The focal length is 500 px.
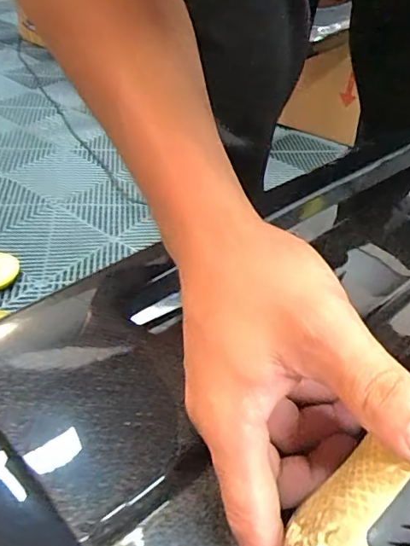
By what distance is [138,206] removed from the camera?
1174 millimetres

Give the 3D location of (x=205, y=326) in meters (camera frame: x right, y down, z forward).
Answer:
(0.000, 0.021, 0.199)

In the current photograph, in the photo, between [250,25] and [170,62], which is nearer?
[170,62]

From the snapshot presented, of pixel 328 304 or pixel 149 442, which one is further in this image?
pixel 149 442

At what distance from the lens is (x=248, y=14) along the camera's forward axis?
410mm

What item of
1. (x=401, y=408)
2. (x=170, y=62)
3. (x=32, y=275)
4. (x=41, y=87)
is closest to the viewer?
(x=401, y=408)

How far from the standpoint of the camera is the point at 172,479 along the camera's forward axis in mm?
237

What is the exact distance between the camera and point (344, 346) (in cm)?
17.0

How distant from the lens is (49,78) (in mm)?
1602

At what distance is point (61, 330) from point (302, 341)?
162 millimetres

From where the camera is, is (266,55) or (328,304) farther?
(266,55)

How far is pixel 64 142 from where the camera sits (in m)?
1.357

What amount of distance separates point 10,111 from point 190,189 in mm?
1407

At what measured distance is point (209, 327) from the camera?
197 mm

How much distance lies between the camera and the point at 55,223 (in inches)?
43.26

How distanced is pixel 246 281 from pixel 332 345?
4.1cm

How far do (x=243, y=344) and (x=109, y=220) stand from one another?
98.0cm

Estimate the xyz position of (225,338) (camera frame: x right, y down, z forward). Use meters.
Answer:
(0.008, 0.025, 0.190)

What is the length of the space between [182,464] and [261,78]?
333 mm

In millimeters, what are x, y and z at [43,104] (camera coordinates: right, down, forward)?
(-481, -502, 1482)

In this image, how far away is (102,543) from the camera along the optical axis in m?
0.221

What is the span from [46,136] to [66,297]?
1.204 m

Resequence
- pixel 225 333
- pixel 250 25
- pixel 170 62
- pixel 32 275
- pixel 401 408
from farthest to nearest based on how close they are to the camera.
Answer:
1. pixel 32 275
2. pixel 250 25
3. pixel 170 62
4. pixel 225 333
5. pixel 401 408
